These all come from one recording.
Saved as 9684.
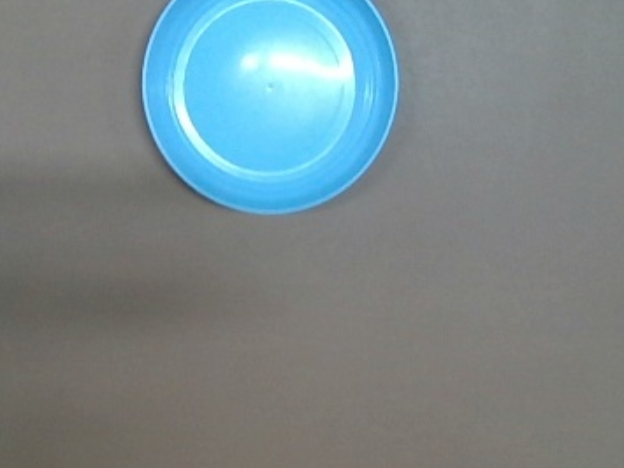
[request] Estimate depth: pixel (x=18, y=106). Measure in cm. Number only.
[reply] 53.1
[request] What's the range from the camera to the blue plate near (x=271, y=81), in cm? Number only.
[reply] 54.2
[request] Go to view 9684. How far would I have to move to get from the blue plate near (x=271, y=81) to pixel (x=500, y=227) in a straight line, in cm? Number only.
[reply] 22.7
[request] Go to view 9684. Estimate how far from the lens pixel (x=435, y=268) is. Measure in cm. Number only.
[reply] 58.8
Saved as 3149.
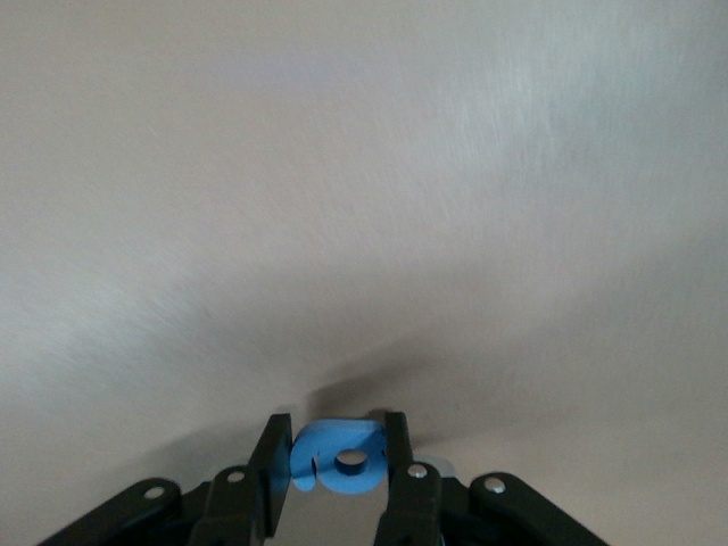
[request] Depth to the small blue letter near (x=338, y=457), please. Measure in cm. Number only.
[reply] 15.3
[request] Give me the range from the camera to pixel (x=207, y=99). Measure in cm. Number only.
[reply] 16.2
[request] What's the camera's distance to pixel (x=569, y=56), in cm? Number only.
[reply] 15.1
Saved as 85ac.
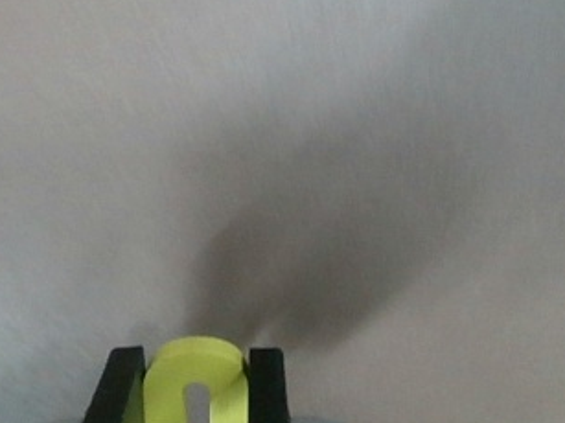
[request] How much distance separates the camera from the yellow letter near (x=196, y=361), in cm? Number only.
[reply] 15.2
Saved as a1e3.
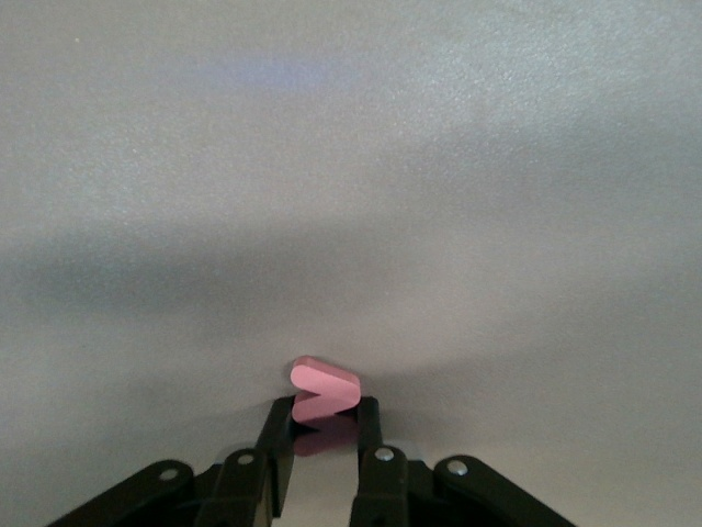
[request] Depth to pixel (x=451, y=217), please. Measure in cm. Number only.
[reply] 14.3
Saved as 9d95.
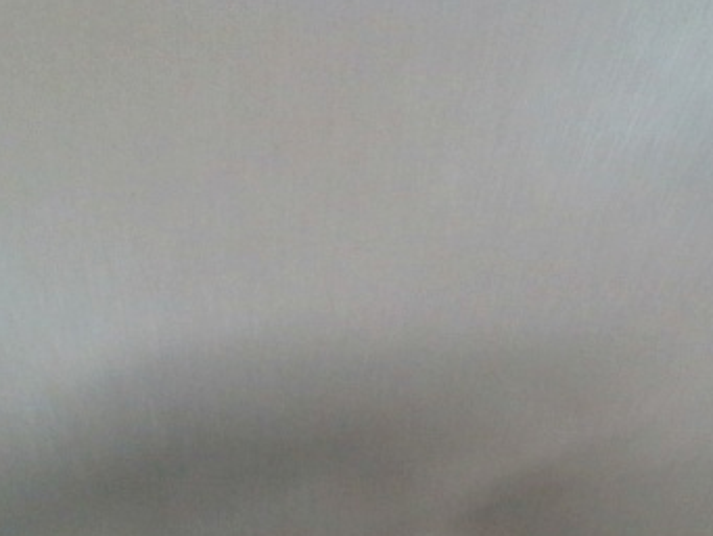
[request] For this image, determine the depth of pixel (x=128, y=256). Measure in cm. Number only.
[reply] 20.9
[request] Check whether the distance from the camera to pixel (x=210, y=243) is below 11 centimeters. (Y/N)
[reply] N.
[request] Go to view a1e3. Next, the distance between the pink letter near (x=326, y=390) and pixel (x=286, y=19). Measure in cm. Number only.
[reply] 12.1
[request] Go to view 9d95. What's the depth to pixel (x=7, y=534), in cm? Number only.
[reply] 21.6
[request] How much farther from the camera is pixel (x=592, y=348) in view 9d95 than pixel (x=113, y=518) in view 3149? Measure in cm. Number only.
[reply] 8.9
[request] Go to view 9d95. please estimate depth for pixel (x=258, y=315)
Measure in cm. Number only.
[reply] 20.3
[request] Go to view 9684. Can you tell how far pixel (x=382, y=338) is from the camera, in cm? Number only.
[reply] 59.5
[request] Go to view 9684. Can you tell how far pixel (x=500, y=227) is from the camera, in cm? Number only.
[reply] 58.7
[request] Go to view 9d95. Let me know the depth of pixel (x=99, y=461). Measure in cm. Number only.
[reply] 21.1
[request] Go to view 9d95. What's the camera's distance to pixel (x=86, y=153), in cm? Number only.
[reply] 21.0
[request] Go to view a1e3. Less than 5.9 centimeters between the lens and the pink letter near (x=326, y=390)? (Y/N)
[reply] N.
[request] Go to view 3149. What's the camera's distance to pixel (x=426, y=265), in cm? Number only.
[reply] 16.1
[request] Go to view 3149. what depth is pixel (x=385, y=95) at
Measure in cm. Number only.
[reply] 15.7
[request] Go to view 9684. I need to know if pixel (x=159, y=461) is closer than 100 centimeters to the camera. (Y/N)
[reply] Y.
